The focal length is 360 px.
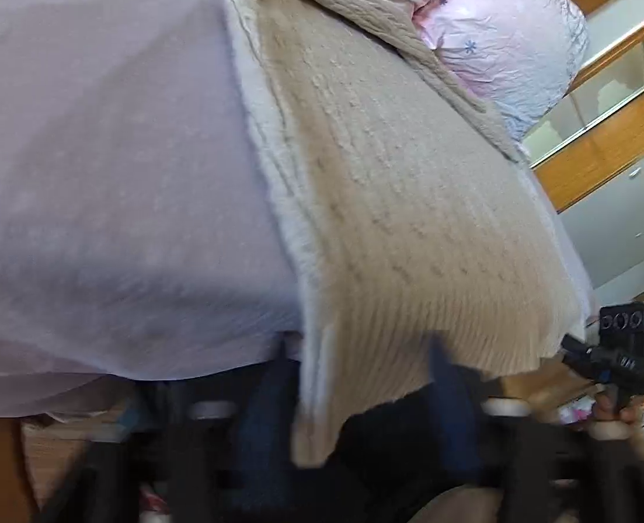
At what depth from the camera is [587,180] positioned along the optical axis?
150.7 cm

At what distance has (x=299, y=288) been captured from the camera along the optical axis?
9.8 cm

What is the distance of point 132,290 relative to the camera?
7.3 centimetres

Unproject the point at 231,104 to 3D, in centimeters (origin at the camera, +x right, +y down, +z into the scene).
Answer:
(-3.4, -5.6, 11.8)

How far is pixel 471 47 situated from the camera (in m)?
0.508

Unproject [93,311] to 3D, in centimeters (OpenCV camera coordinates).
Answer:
(-5.3, 1.2, 7.0)

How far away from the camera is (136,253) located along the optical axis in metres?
0.073

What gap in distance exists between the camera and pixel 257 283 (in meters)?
0.092

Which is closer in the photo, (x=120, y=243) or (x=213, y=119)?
(x=120, y=243)

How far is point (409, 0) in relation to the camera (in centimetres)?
41.2

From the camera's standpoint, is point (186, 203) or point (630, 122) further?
point (630, 122)

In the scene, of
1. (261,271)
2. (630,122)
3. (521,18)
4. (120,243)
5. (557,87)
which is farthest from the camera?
(630,122)

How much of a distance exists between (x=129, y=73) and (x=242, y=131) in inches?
1.80

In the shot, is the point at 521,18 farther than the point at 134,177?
Yes

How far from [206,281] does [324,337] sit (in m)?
0.035

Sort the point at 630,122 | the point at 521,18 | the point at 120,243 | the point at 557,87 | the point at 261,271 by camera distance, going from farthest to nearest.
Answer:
the point at 630,122 → the point at 557,87 → the point at 521,18 → the point at 261,271 → the point at 120,243

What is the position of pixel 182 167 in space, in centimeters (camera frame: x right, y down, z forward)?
(-3.9, -2.6, 9.2)

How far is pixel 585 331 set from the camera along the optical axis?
0.359 meters

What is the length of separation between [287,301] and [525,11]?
70.5cm

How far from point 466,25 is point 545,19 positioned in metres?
0.191

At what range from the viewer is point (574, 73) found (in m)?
0.574

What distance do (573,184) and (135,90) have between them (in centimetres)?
207.1

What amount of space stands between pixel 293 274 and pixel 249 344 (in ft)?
0.079
